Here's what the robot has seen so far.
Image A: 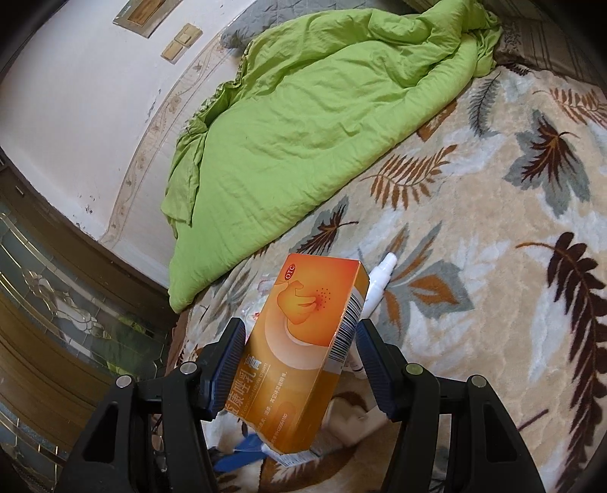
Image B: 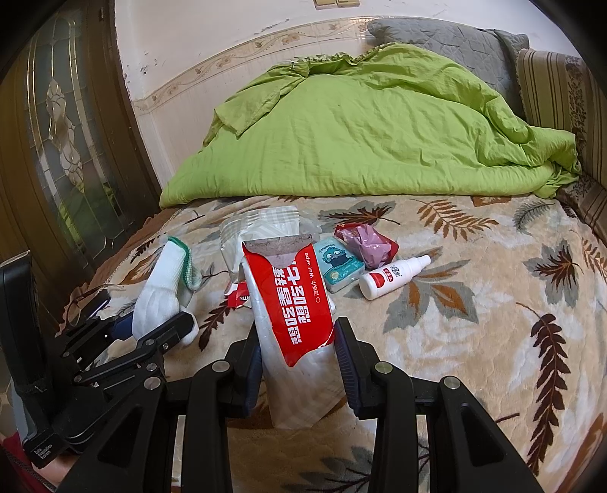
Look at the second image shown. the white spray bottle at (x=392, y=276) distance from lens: 24 cm.
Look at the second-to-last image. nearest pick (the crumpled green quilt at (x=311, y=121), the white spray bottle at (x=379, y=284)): The white spray bottle.
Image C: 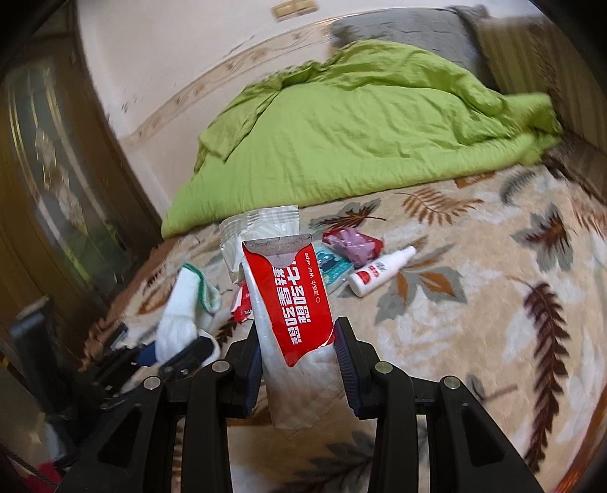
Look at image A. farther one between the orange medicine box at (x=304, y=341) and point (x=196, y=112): Point (x=196, y=112).
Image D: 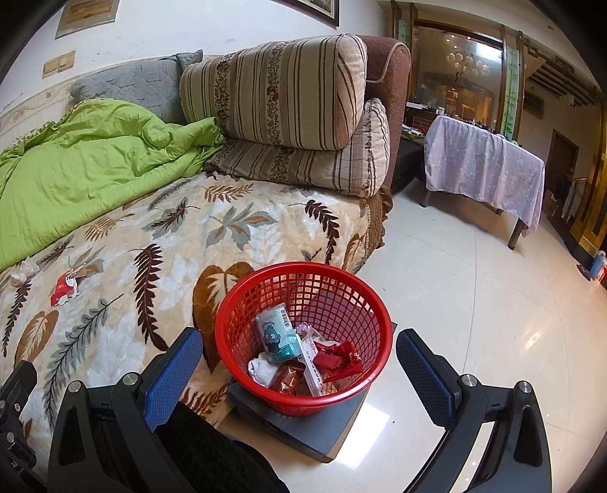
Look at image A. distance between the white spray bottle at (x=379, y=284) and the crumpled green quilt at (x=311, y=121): 40 cm.
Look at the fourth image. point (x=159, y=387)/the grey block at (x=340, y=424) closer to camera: Point (x=159, y=387).
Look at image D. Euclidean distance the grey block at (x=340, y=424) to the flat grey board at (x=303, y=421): 6 cm.
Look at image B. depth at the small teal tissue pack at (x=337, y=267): 28 cm.
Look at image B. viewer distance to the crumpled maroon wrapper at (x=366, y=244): 27 cm.
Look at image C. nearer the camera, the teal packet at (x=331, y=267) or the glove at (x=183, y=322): The glove.
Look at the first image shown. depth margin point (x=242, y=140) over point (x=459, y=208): 31 cm.
